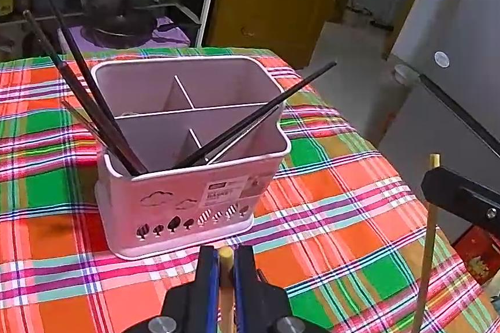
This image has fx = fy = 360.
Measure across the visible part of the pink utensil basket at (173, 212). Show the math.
Actual size: about 17.0 cm
Opposite edges: (187, 58), (195, 245)
Apparent size = sqrt((195 - 187)^2 + (245 - 58)^2) = 187 px
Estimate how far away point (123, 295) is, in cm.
27.2
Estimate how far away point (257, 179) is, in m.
0.30
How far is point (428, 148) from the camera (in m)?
1.10
